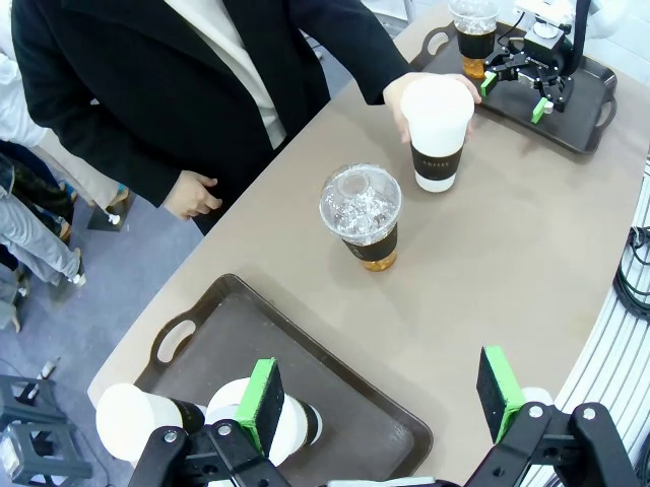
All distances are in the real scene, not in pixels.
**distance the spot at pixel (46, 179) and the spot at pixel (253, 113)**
roughly 2.359 m

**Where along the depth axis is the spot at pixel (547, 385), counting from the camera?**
roughly 0.393 m

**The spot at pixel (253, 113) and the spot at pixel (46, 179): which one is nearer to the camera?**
the spot at pixel (253, 113)

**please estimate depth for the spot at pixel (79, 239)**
roughly 2.045 m

